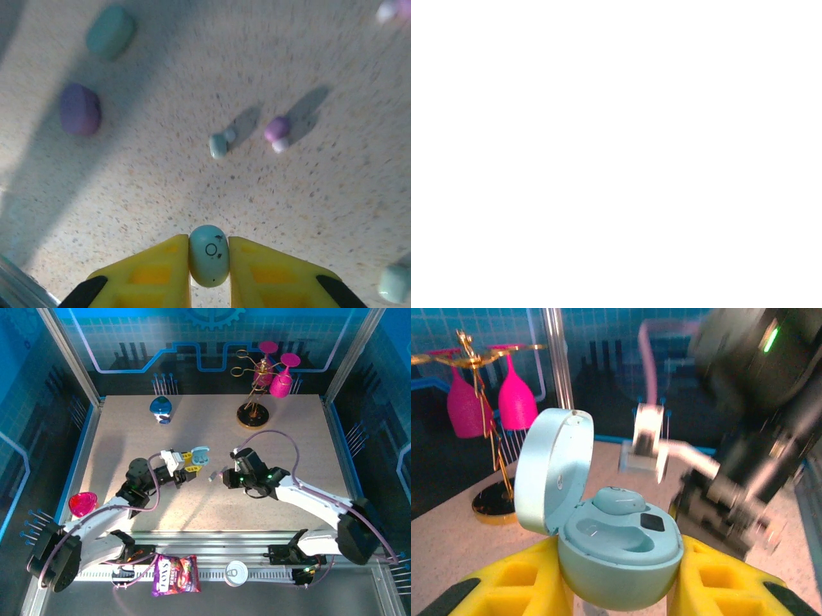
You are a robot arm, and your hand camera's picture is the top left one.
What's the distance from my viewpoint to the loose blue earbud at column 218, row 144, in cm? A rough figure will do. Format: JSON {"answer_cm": 21}
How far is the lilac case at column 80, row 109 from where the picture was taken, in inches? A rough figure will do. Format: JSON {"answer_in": 11}
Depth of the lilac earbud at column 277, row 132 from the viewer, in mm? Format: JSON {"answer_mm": 188}
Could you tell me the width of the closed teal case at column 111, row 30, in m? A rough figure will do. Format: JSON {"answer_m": 0.04}
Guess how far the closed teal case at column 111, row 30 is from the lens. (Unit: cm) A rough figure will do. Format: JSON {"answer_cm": 26}
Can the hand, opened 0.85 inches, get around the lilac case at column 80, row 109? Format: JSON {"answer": false}
